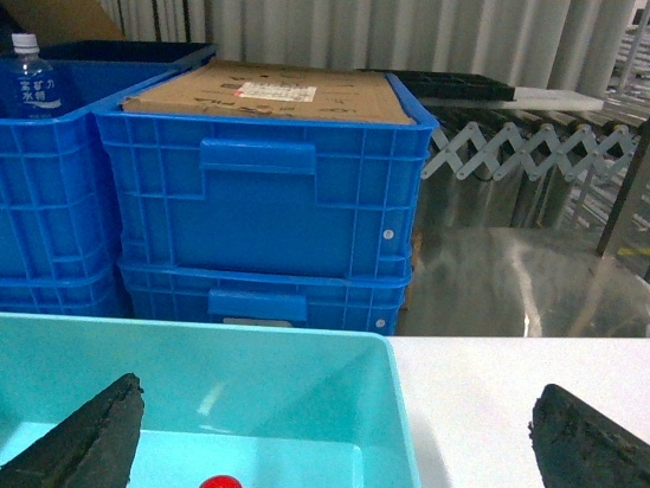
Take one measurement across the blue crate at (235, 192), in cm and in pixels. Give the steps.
True span ≈ 29.0 cm
Edges: (120, 204), (419, 173)
Span in pixels = √((419 − 120)² + (204 − 173)²) = 301 px
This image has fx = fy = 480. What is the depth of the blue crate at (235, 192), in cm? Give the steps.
Depth = focal length × true span ÷ span in pixels = 480 × 29.0 ÷ 301 = 46.2 cm
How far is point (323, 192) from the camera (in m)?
0.447
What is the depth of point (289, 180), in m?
0.442
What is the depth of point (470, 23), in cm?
170.9
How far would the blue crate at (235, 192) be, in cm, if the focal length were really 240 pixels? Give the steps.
Depth = focal length × true span ÷ span in pixels = 240 × 29.0 ÷ 301 = 23.1 cm
